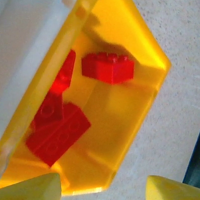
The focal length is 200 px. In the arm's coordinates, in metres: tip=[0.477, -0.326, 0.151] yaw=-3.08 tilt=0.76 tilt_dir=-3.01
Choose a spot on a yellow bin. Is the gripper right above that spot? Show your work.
Yellow bin: pixel (140, 47)
Where the gripper would land: (7, 108)
Gap right in the image ≈ 0.104 m
Gap up in the image ≈ 0.050 m
Image right, in the arm's axes = (cos(yaw), sin(yaw)) = (cos(-3.08), sin(-3.08)) = (-0.998, -0.062)
Image up, in the arm's axes = (-sin(yaw), cos(yaw)) = (0.062, -0.998)
Move = gap right × image right + gap up × image up = 0.104 × (-0.998, -0.062) + 0.050 × (0.062, -0.998) = (-0.101, -0.056) m
Goal = tip + move = (0.477, -0.326) + (-0.101, -0.056) = (0.376, -0.382) m
Length of the move = √((-0.101)² + (-0.056)²) = 0.115 m
Lined up (within 0.02 m)? 0.115 ≥ 0.02, so no
